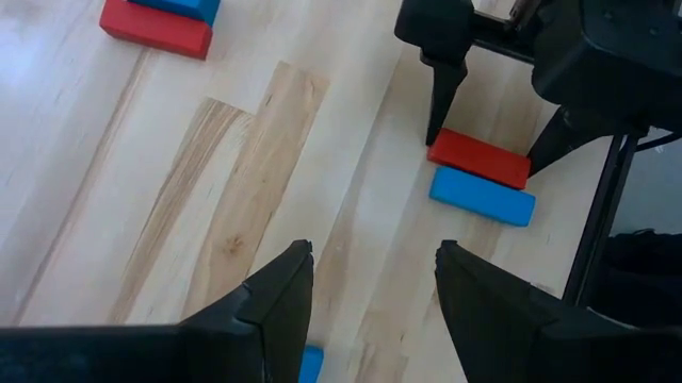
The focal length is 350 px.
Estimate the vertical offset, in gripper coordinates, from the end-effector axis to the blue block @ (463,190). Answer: down 2.9 centimetres
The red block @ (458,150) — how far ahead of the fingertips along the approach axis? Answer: 15.9 centimetres
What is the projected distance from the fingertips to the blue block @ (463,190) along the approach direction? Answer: 14.4 centimetres
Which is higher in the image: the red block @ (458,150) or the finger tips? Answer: the red block @ (458,150)
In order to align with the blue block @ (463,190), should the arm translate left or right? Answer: right
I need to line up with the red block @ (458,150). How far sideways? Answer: right 7.6 centimetres
